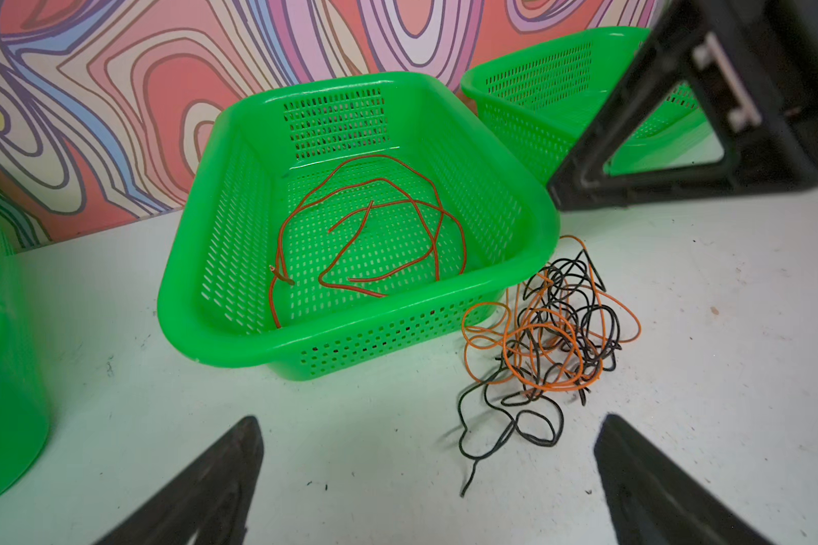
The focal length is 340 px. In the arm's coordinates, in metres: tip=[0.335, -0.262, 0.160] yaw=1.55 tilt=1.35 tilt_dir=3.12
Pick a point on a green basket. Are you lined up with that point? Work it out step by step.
Green basket: at (288, 134)
Where the gripper would land if lowered straight down: below the picture
Error right in the picture ≈ -0.185 m
Error up in the picture ≈ 0.395 m
Picture right, in the arm's axes = (cos(yaw), sin(yaw)) = (cos(1.55), sin(1.55)) = (0.021, 1.000)
Picture up, in the arm's axes = (-sin(yaw), cos(yaw)) = (-1.000, 0.021)
Move = error right * picture right + error up * picture up = -0.185 * (0.021, 1.000) + 0.395 * (-1.000, 0.021) = (-0.399, -0.177) m
Goal = tip + move = (0.335, -0.262) + (-0.399, -0.177) = (-0.064, -0.439) m
Length of the move = sqrt((-0.399)^2 + (-0.177)^2) = 0.436 m
Lined up (within 0.02 m)? 0.436 >= 0.02, so no
